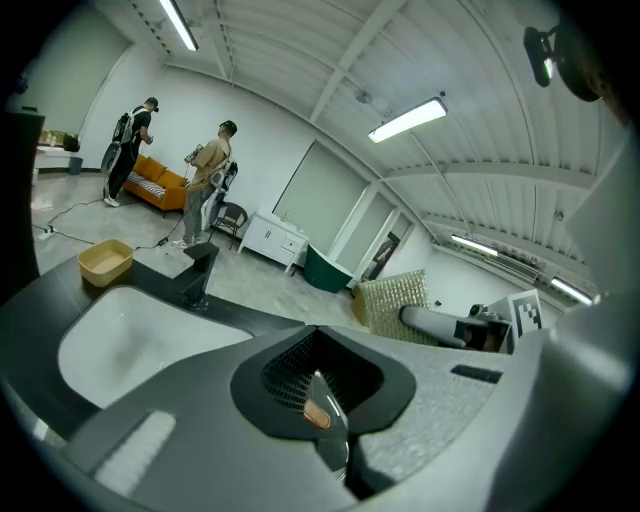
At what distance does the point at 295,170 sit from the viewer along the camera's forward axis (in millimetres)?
2846

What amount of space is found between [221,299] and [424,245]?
5564mm

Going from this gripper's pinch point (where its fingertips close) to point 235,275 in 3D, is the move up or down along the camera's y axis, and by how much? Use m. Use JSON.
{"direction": "down", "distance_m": 0.267}

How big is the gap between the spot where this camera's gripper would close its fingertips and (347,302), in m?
3.303

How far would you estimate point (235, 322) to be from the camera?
40.6 centimetres

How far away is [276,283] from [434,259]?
512.5 centimetres

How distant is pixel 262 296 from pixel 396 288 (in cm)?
191.4

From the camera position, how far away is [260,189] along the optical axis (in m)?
2.769

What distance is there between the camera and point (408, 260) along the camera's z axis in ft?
14.347

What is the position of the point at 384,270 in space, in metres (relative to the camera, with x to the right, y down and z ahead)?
(1.983, 0.552, 4.218)

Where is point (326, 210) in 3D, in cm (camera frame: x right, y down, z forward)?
(20.4, -93.9, 333.2)

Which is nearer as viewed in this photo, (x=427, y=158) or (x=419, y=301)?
(x=419, y=301)

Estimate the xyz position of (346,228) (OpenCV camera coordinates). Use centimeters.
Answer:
(68.9, -55.8, 351.2)

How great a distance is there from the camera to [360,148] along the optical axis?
272.6 centimetres

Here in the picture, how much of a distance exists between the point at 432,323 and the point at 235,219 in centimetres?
306.7

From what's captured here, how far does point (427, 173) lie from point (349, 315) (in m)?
2.885

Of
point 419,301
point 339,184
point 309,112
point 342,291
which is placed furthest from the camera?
point 342,291

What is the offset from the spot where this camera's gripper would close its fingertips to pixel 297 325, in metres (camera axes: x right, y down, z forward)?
(-0.086, 0.236, 0.444)

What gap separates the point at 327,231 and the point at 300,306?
194.7cm

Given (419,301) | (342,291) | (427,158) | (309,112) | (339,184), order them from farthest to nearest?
(342,291) > (339,184) > (309,112) > (427,158) > (419,301)

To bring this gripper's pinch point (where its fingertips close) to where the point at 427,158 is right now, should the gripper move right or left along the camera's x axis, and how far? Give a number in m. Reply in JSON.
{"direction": "right", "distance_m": 1.824}

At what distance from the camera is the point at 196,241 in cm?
187.8

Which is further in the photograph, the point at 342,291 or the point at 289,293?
the point at 342,291

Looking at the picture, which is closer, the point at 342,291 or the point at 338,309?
the point at 338,309

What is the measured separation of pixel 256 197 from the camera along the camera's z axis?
2793 mm

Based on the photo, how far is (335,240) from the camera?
361.5 centimetres

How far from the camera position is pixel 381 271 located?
4.307 metres
